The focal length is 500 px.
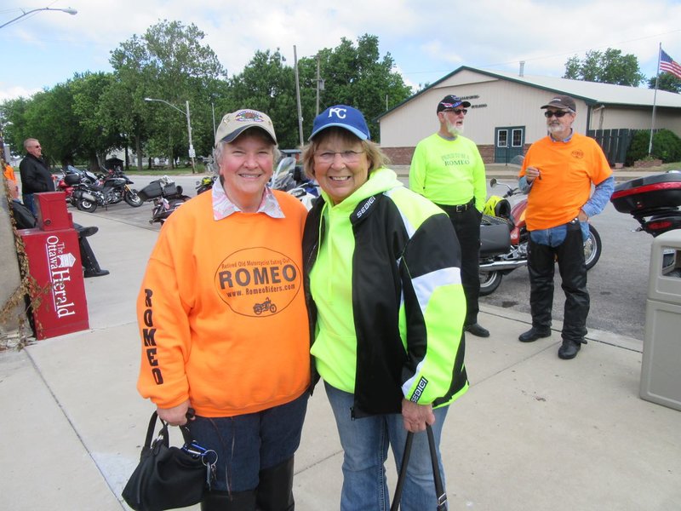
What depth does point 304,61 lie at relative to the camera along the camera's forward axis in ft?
178

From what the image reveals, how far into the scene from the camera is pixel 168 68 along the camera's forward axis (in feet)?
170

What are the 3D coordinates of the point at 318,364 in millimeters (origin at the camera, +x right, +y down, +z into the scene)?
(-83, 418, 1926)

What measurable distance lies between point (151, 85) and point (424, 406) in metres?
56.1

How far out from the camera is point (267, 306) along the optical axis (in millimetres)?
1795

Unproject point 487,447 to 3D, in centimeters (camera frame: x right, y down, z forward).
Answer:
(82, 108, 283)

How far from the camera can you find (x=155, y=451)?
70.6 inches

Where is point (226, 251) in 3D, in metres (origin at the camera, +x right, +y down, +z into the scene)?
(-0.40, -0.01, 1.77)

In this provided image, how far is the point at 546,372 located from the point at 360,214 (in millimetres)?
2653

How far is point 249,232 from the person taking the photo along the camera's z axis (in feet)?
6.00

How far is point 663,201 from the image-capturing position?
187 inches

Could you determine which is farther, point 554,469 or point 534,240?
point 534,240

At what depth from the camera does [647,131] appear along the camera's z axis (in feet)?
86.5

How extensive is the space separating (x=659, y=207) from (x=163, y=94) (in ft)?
175

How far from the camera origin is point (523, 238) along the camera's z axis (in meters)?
6.14

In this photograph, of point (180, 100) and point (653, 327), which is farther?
point (180, 100)

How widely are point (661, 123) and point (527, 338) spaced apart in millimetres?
37370

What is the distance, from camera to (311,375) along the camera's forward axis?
1.96 metres

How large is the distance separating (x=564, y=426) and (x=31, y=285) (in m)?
4.39

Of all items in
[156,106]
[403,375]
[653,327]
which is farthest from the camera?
[156,106]

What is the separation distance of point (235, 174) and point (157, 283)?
476 mm

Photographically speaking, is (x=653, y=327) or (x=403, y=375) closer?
(x=403, y=375)

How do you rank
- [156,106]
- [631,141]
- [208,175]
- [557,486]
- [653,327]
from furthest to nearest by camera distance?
[156,106] > [208,175] > [631,141] > [653,327] > [557,486]
